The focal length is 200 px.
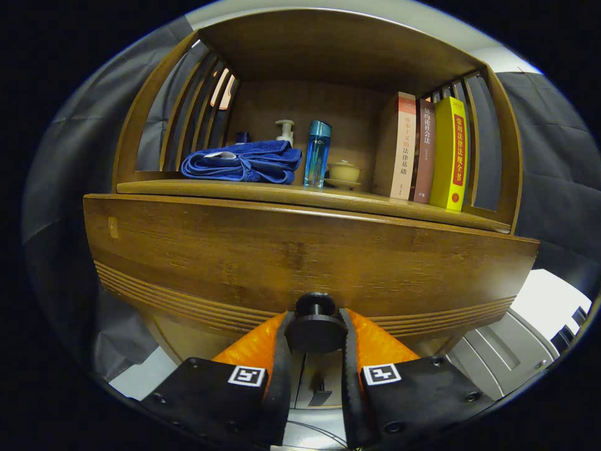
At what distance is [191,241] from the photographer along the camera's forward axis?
5.28 inches

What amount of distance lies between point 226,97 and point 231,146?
0.28m

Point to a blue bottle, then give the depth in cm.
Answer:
[318, 153], 45.9 cm

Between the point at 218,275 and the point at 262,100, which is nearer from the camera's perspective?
the point at 218,275

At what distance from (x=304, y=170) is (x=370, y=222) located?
1.395 ft

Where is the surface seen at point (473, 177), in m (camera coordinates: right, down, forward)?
(0.304, -0.104, 0.257)

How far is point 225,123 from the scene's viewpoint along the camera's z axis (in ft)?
1.52

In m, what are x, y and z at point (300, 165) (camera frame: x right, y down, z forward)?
(-0.001, -0.183, 0.519)

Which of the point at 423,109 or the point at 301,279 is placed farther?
the point at 423,109

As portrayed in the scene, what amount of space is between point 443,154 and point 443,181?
6.4 cm

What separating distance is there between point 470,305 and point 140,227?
33.3 centimetres

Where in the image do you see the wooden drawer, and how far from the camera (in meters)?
(308, 263), 0.134 meters

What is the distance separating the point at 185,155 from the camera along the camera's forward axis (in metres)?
0.34

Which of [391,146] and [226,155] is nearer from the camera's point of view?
[226,155]

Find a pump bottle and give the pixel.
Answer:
(285,131)

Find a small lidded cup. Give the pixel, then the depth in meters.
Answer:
[344, 171], 0.440 meters

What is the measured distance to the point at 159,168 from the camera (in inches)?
11.09

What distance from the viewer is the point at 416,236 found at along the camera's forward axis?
126 millimetres

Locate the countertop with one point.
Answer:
(308, 195)

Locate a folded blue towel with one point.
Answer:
(243, 161)

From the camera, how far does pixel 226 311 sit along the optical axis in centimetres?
14.6

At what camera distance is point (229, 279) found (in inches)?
5.51

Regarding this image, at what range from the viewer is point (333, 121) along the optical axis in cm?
48.7
